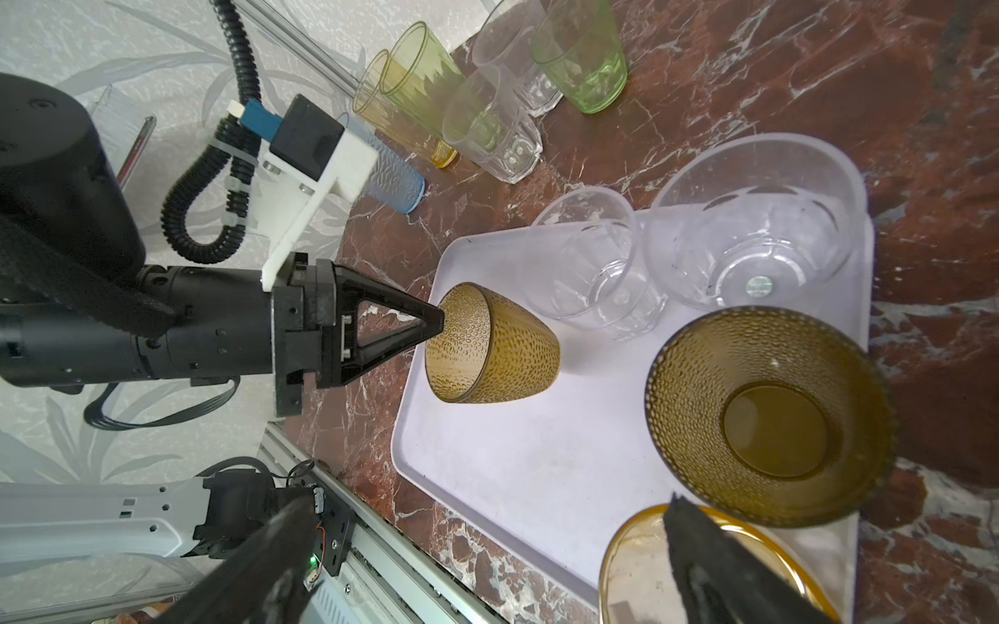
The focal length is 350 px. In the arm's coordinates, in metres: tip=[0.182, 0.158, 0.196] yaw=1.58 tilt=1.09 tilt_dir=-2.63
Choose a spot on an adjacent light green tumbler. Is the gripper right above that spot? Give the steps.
Adjacent light green tumbler: at (577, 50)
Spot straight below the gripper: (684, 496)
Offset right in the picture ≈ 0.006 m (as if seen from straight overhead; perspective puts the point's pixel left of the landing spot)
Offset up in the picture ≈ 0.332 m
Picture right, in the arm's axes = (cos(yaw), sin(yaw)) = (cos(1.58), sin(1.58)) = (-0.009, 1.000)
Picture up, in the arm's axes = (-sin(yaw), cos(yaw)) = (-1.000, -0.009)
Move = offset right × picture right + offset up × picture up = 0.006 × (-0.009, 1.000) + 0.332 × (-1.000, -0.009) = (-0.332, 0.003) m
Goal = tip + move = (0.182, 0.158) + (-0.332, 0.003) = (-0.150, 0.161) m
Length of the move = √((-0.332)² + 0.003²) = 0.332 m
Lined up (within 0.02 m)? 0.332 ≥ 0.02, so no
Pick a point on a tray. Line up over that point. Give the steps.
Tray: at (546, 466)
Spot straight below the gripper: (684, 496)
Offset right in the picture ≈ -0.100 m
Offset up in the picture ≈ 0.020 m
Picture right, in the arm's axes = (cos(yaw), sin(yaw)) = (cos(1.58), sin(1.58)) = (-0.009, 1.000)
Picture up, in the arm's axes = (-sin(yaw), cos(yaw)) = (-1.000, -0.009)
Move = offset right × picture right + offset up × picture up = -0.100 × (-0.009, 1.000) + 0.020 × (-1.000, -0.009) = (-0.019, -0.100) m
Goal = tip + move = (0.182, 0.158) + (-0.019, -0.100) = (0.163, 0.058) m
Length of the move = √((-0.019)² + (-0.100)²) = 0.102 m
Lined up before moving (within 0.02 m)? 0.102 ≥ 0.02, so no
